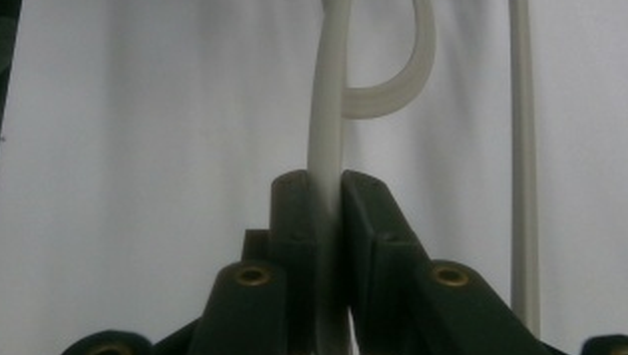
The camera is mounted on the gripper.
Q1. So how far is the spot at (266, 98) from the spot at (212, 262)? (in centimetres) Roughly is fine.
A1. From the spot at (266, 98) to the spot at (212, 262) it is 9cm.

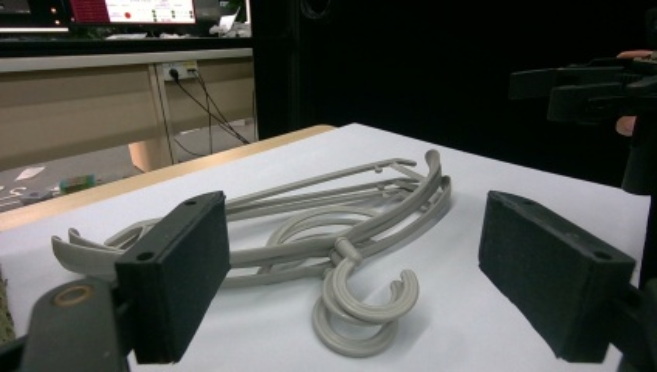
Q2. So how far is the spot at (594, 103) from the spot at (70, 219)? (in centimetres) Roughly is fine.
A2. From the spot at (594, 103) to the spot at (70, 219) it is 51cm.

